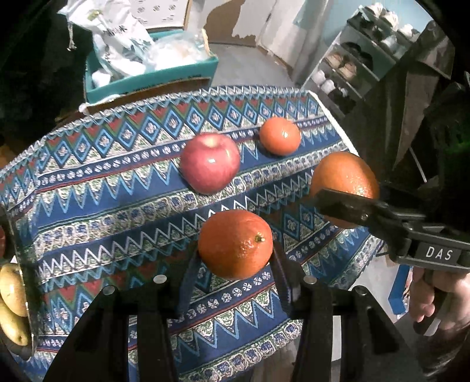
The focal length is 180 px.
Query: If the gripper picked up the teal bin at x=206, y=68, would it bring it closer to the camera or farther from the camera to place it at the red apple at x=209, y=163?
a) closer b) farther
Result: a
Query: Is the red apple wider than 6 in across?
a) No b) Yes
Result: a
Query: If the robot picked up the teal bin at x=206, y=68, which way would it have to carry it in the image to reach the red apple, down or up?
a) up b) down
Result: b
